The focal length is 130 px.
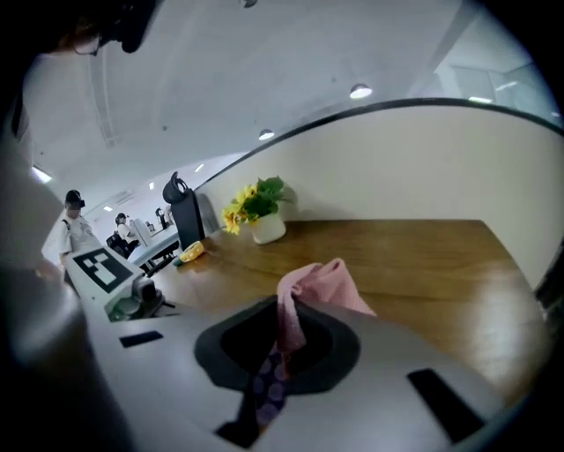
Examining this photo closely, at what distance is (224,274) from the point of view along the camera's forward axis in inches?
12.01

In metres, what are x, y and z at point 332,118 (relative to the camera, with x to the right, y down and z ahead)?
(0.116, -0.261, 0.254)

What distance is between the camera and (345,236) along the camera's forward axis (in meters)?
0.294

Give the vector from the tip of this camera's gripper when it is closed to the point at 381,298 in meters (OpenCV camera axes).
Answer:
(0.138, 0.042, 0.037)

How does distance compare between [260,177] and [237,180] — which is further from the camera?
[237,180]

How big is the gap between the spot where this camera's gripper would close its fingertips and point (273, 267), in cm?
17.6

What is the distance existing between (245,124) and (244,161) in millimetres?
4889

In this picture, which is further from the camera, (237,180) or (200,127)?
(200,127)

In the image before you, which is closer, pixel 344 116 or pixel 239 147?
pixel 344 116

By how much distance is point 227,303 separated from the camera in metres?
0.221

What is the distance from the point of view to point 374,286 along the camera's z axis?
164 mm

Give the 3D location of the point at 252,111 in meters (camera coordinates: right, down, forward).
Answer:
(-1.030, -3.829, 3.495)

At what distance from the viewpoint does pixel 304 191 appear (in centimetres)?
38.8

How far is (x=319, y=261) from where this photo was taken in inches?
9.84

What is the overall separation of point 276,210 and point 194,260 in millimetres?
364

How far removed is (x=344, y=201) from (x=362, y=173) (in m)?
0.088

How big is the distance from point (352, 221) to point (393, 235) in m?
0.120

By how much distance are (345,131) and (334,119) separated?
41 mm

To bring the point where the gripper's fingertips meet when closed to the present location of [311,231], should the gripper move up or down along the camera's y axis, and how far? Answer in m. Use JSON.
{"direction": "up", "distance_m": 0.043}

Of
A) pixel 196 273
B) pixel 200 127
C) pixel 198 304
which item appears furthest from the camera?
pixel 200 127

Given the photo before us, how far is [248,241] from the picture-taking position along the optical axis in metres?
0.437

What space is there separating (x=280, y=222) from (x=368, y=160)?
10.98 inches

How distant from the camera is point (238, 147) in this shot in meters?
4.212

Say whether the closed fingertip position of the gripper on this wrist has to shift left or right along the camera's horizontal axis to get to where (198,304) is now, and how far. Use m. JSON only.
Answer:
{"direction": "left", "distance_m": 0.176}

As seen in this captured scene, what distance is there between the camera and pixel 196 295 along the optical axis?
262 mm

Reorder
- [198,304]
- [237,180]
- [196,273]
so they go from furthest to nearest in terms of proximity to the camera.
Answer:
[237,180] → [196,273] → [198,304]

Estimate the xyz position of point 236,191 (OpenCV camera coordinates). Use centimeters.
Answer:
(-21.1, -16.5, 56.4)
